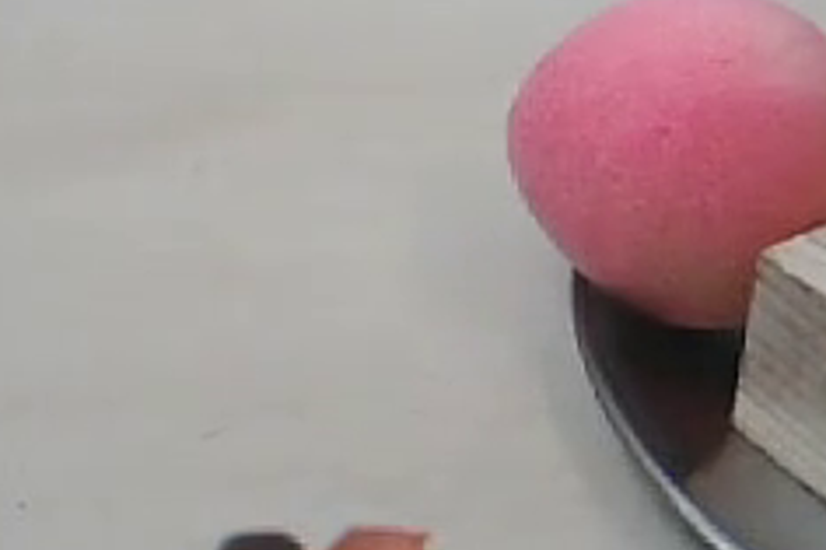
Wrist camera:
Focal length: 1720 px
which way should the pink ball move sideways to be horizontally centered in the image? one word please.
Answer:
left
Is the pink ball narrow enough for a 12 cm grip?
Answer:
yes
